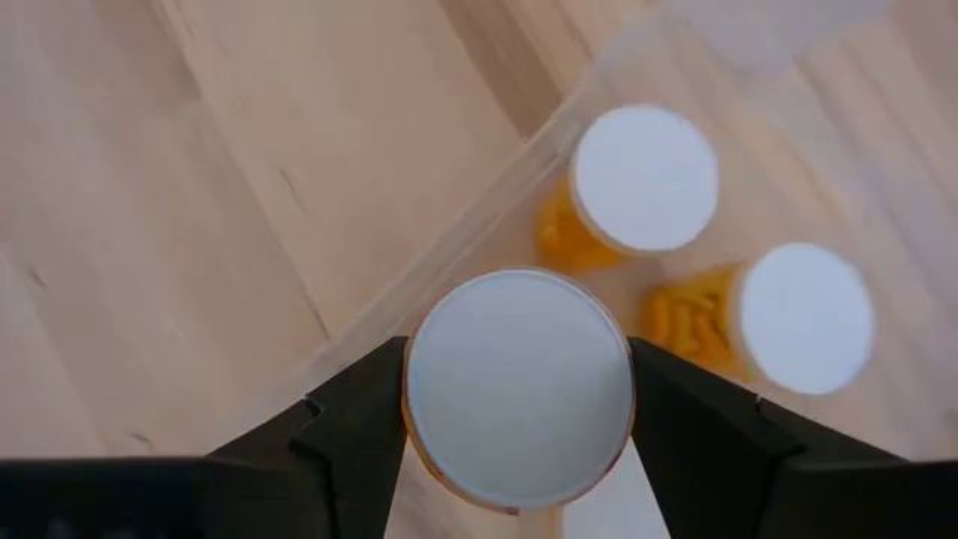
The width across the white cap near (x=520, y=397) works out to 42mm.
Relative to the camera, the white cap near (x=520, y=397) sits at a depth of 89mm.
